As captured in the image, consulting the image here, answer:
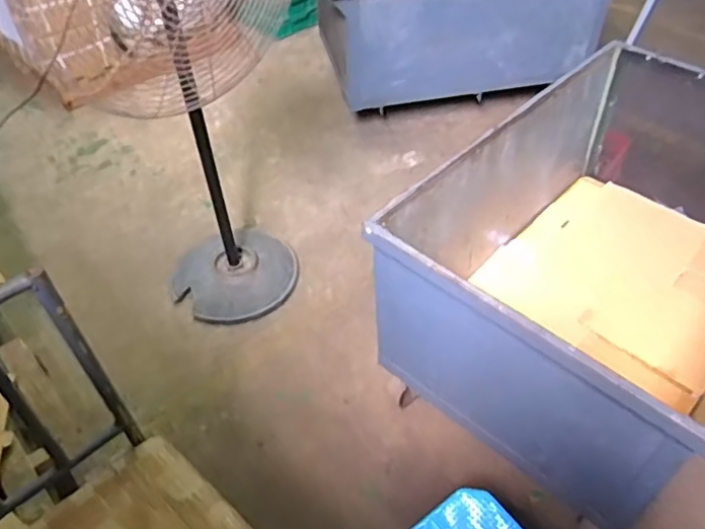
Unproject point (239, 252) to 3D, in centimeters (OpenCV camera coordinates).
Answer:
(-36.1, -3.5, 194.7)

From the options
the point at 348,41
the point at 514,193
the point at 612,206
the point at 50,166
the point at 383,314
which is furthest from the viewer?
the point at 50,166

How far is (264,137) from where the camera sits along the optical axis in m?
2.561

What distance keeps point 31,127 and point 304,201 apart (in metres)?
1.218

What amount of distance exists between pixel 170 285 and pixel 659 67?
159.3cm

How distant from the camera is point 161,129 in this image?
2732mm

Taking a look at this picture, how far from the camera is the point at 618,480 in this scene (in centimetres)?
105.3

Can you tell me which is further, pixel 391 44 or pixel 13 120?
pixel 13 120

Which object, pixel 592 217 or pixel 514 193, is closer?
pixel 514 193

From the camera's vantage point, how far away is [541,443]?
1.192m

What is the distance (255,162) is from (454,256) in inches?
42.48

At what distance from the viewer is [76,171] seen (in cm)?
238.5

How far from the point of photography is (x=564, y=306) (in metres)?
1.727

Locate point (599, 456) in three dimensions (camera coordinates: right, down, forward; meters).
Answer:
(0.470, 0.365, 1.064)

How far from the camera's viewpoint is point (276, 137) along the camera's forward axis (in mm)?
2597

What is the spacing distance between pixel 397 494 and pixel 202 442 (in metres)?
0.527

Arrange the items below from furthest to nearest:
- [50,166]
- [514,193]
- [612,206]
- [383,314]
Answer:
[50,166], [612,206], [514,193], [383,314]

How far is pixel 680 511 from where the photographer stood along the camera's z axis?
1410mm

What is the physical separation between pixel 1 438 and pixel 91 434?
192mm

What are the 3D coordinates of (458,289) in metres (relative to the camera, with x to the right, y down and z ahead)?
(0.200, 0.047, 1.080)

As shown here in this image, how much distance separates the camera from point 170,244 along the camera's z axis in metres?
2.098

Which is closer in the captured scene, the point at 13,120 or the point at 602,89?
the point at 602,89

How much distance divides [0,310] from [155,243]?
1.653 ft
